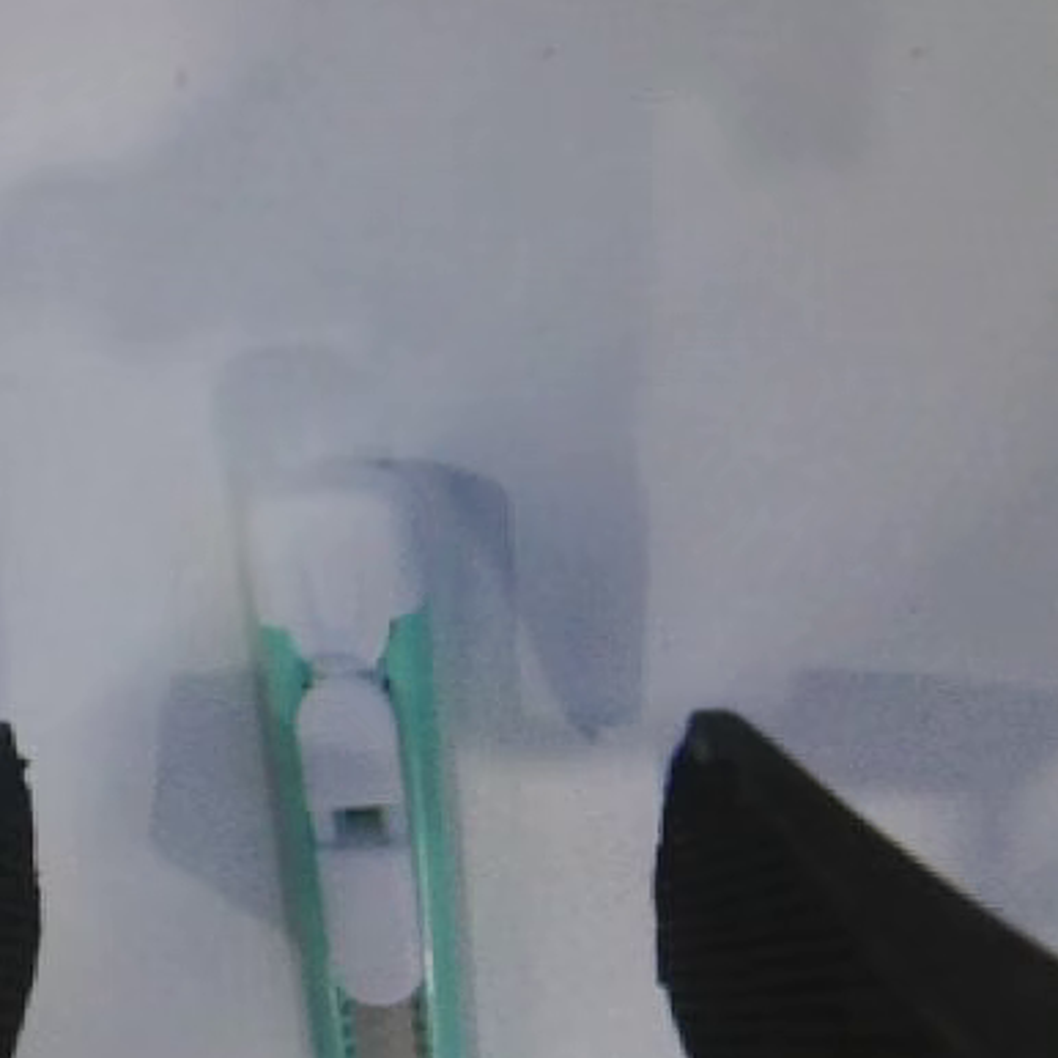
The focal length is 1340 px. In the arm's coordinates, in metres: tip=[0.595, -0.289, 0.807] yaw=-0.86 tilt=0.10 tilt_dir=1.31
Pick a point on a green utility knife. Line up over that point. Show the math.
Green utility knife: pixel (360, 826)
Spot straight below the gripper: (336, 756)
Gap right in the image: about 0.002 m
Gap up in the image: about -0.007 m
Image right, in the arm's axes = (cos(yaw), sin(yaw)) = (cos(-0.86), sin(-0.86)) = (0.652, -0.758)
Image up, in the arm's axes = (-sin(yaw), cos(yaw)) = (0.758, 0.652)
Move = gap right * image right + gap up * image up = 0.002 * (0.652, -0.758) + (-0.007) * (0.758, 0.652) = (-0.004, -0.006) m
New position = tip + move = (0.595, -0.289) + (-0.004, -0.006) = (0.591, -0.295) m
Length of the move = sqrt((-0.004)^2 + (-0.006)^2) = 0.007 m
Already lined up (within 0.02 m)? 0.007 < 0.02, so yes
